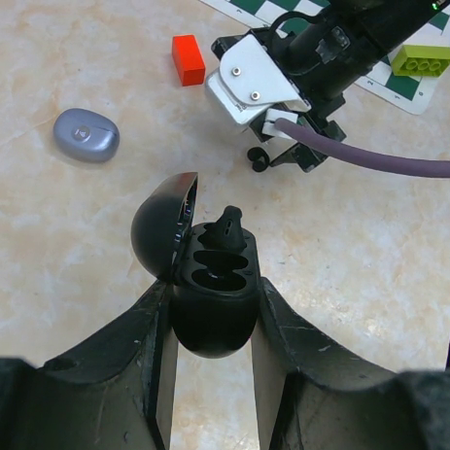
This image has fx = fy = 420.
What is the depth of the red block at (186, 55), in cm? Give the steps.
Actual span ≈ 5.5 cm
Opposite edges: (180, 36), (196, 83)
Span in pixels = √((196 - 180)² + (83 - 36)²) = 50 px
Distance from the camera = focal length · actual span / span in pixels = 420 · 5.5 / 50 = 46.2 cm
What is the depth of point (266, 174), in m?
0.44
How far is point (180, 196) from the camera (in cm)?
12.2
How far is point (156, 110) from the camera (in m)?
0.45
